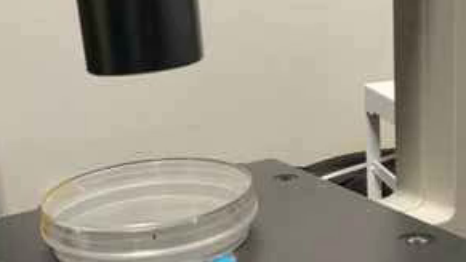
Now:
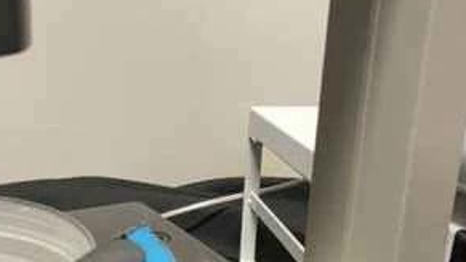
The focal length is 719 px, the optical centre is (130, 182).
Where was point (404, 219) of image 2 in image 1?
[457, 138]
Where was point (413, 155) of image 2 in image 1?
[458, 93]
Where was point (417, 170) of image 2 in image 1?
[461, 103]
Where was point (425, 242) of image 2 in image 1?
out of view
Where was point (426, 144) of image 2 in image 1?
out of view
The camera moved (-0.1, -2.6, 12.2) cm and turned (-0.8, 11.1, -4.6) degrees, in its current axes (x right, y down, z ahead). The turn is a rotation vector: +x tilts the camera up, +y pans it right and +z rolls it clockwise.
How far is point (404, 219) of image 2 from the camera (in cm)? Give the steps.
In image 1: (457, 138)
Lens distortion: small
With the camera's turn undone = (457, 138) rotated by (0.8, -11.1, 4.6) degrees = (304, 150)
Shift in x = 304 - 404 = -100 px
Pixels from centre = 304 - 130 = 174 px
Depth = (focal length * move right - pixels from centre * move ahead) / shift = (719 * (-0.1) - 174 * 12.2) / (-100) = (-71.9 - 2122.8) / (-100) = -2194.7 / (-100) = 21.9 cm
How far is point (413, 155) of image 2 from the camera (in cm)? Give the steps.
In image 1: (458, 93)
Lens distortion: small
With the camera's turn undone = (458, 93) rotated by (0.8, -11.1, 4.6) degrees = (308, 108)
Shift in x = 308 - 413 = -105 px
Pixels from centre = 308 - 130 = 178 px
Depth = (focal length * move right - pixels from centre * move ahead) / shift = (719 * (-0.1) - 178 * 12.2) / (-105) = (-71.9 - 2171.6) / (-105) = -2243.5 / (-105) = 21.4 cm
